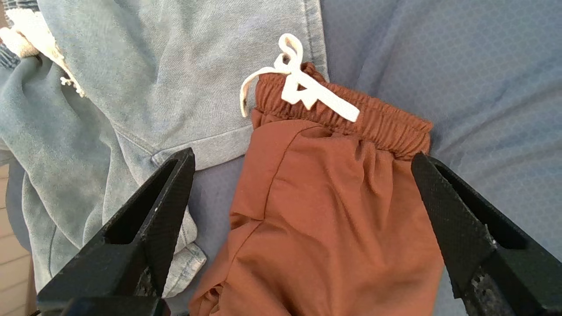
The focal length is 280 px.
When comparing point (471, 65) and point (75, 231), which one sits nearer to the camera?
point (471, 65)

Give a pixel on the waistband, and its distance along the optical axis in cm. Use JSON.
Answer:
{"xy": [386, 127], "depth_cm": 23.9}

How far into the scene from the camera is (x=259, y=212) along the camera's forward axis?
0.942 feet

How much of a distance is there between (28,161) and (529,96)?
522 millimetres

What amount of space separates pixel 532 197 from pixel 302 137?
0.719 feet

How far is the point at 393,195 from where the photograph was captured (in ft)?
0.879

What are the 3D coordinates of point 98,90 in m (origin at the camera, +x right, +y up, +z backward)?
(-0.222, 0.082, -0.337)

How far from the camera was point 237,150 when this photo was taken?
1.107 ft

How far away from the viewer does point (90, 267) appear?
0.064 meters

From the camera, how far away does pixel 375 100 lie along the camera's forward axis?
23.8 cm

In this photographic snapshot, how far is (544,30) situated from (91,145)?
1.636ft

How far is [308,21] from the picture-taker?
30.8 cm

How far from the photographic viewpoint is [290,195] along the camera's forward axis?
0.835 ft

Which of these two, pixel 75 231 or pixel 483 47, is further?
pixel 75 231

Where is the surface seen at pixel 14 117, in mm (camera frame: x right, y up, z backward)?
(-311, 48, -324)

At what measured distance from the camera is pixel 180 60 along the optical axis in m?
0.340

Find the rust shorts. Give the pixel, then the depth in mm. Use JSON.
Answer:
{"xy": [333, 219], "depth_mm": 250}

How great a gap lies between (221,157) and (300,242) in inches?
5.58
